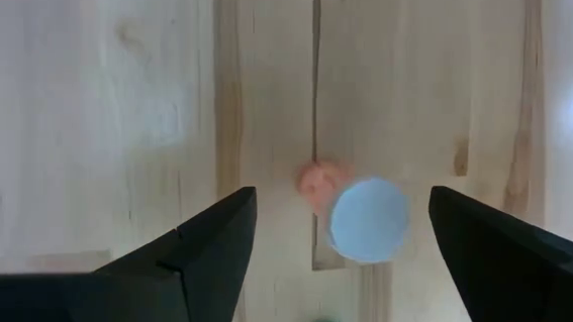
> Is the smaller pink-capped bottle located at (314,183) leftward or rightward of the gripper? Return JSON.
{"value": "left"}
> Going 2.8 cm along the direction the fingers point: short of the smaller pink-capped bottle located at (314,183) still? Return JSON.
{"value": true}
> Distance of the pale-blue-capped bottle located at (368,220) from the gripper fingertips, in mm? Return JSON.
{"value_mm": 11}
